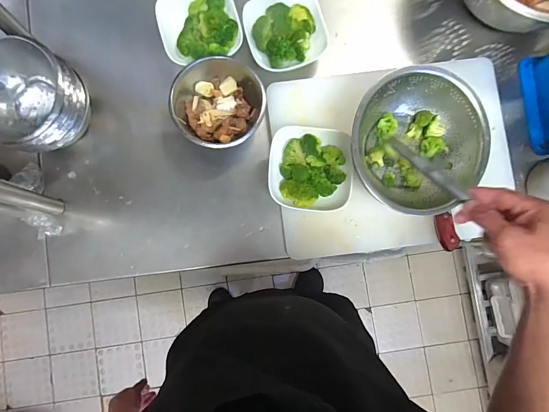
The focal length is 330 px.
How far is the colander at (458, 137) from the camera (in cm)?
54.9
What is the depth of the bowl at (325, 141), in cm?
60.4
